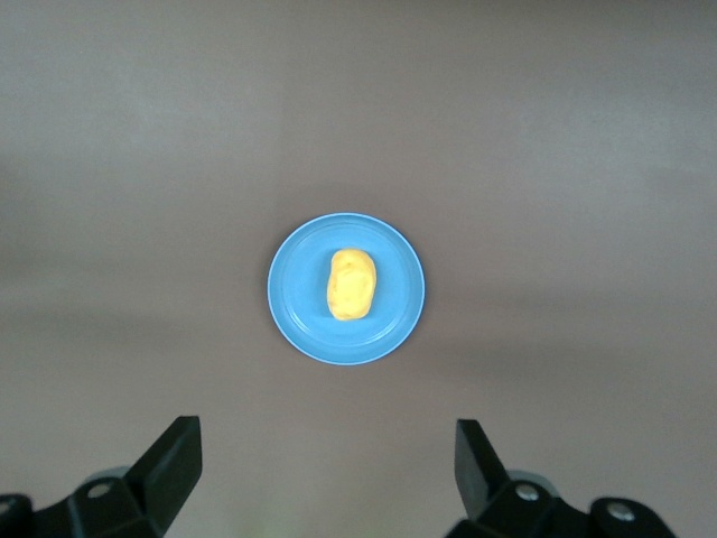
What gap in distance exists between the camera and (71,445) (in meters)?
0.606

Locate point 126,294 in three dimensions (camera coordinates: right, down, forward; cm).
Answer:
(-30.9, 3.1, 56.6)

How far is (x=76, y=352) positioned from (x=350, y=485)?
1.381 feet

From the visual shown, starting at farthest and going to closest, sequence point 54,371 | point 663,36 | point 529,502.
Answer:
point 54,371, point 663,36, point 529,502

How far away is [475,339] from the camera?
0.582 m

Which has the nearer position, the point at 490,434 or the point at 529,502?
the point at 529,502

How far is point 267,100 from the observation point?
1.715 ft

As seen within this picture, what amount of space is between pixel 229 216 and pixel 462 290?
315 mm

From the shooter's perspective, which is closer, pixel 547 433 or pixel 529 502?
pixel 529 502

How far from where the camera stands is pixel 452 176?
1.780 feet

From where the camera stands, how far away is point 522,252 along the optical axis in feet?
1.842

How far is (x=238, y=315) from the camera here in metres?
0.573

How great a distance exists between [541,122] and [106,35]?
0.532 m

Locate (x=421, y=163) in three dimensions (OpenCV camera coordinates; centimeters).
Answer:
(7.5, -13.4, 53.9)

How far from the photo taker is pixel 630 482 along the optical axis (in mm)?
621

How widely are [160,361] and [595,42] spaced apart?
684 mm

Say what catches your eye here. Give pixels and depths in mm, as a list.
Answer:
- plate (297,302): 565 mm

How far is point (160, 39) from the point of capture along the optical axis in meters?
0.508
